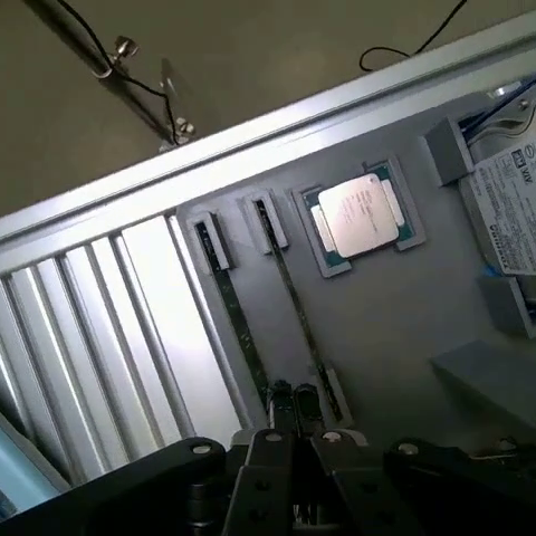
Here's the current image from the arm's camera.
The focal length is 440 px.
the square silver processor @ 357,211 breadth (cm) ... 3.8
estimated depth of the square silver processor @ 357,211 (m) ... 0.256
